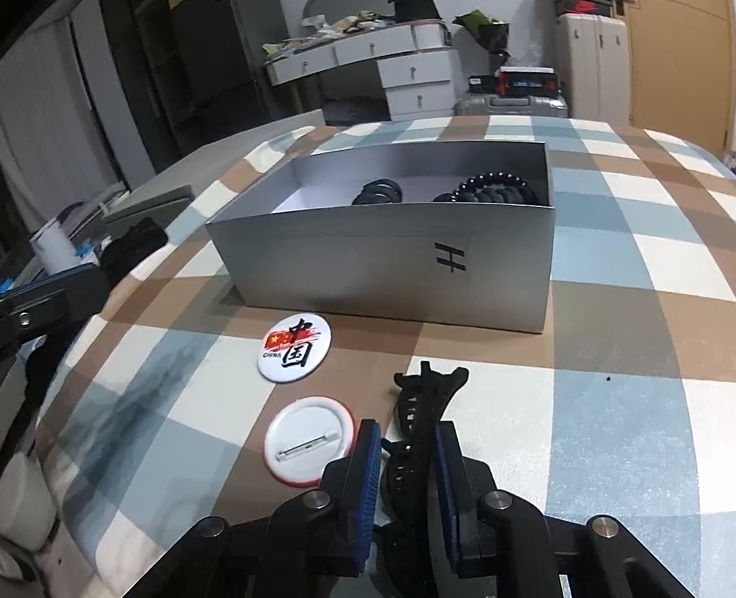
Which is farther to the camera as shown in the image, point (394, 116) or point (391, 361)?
point (394, 116)

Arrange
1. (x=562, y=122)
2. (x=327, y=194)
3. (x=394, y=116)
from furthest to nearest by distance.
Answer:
(x=394, y=116)
(x=562, y=122)
(x=327, y=194)

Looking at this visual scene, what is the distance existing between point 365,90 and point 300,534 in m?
2.28

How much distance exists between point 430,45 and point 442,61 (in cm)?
10.6

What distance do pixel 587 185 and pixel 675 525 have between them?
10.84 inches

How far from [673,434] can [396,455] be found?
0.367 feet

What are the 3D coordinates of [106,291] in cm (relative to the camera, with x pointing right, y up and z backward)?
(-10.5, 0.6, -11.3)

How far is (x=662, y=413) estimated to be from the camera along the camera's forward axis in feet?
0.32

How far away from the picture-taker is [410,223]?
0.456 ft

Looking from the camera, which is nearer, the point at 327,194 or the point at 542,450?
the point at 542,450

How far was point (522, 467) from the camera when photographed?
0.10 meters

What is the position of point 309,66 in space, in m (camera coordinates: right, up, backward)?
(-0.338, 1.220, -1.533)

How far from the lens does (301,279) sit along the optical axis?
18.8cm

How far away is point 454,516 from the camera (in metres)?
0.07

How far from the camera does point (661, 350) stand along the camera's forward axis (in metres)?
0.12

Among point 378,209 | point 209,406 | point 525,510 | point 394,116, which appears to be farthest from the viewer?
point 394,116

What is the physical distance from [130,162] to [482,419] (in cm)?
330.7

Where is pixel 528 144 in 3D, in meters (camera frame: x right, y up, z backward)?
(0.090, 0.094, -0.178)

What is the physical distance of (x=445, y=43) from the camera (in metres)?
1.37

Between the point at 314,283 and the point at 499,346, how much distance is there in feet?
0.32

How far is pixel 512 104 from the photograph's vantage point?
116.6 centimetres

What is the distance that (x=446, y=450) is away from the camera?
0.09 metres

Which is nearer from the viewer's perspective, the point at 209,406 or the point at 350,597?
the point at 350,597
